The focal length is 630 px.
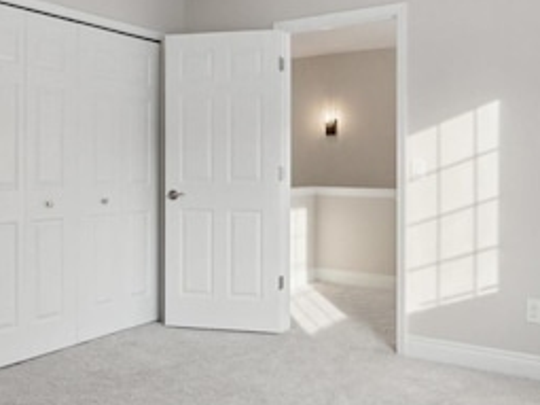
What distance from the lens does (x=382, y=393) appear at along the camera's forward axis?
125 inches

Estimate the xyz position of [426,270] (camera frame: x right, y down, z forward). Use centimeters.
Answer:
(92, 39, 372)

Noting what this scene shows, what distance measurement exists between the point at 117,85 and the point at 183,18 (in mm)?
871

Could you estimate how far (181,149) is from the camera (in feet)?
14.5

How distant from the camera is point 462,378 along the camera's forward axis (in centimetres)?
338

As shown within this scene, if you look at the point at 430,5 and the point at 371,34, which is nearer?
the point at 430,5

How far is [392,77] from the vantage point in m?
6.77

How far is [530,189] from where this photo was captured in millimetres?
3354

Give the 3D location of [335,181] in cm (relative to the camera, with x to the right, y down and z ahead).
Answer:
(76, -26, 725)

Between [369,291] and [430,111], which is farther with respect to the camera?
[369,291]

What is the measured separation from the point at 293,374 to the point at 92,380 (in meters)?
1.06

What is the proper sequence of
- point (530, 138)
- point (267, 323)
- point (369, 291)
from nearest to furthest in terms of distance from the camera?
point (530, 138) → point (267, 323) → point (369, 291)

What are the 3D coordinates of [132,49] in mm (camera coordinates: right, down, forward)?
(-966, -1074, 4337)

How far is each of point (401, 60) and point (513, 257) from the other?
4.27ft

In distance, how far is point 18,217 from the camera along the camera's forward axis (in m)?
3.59

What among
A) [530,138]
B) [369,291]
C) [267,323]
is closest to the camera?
[530,138]

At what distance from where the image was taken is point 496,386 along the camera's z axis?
3.25 meters

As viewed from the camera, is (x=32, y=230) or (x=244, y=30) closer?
(x=32, y=230)

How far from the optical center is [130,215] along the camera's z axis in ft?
14.4

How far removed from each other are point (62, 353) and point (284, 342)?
4.48ft

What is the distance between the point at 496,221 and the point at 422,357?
36.0 inches

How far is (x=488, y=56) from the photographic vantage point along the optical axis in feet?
11.3

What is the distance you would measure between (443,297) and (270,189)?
1305 mm
